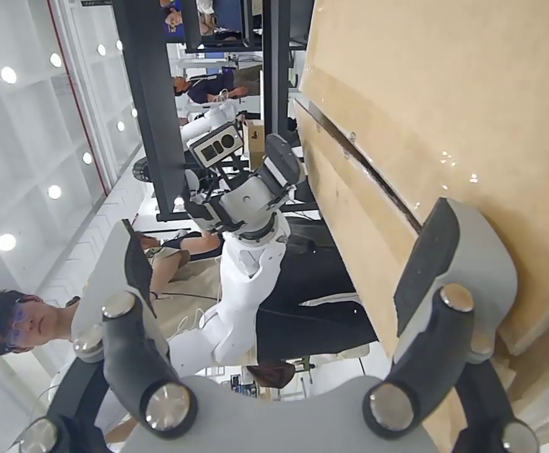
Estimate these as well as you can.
the box at x=496, y=79 camera distance: 3.1 inches
point x=426, y=324 distance from viewpoint: 2.8 inches
more remote of point x=421, y=4 and point x=389, y=13: point x=389, y=13
Distance (point x=436, y=45, point x=486, y=202): 2.6 inches
point x=410, y=434 camera range: 2.2 inches
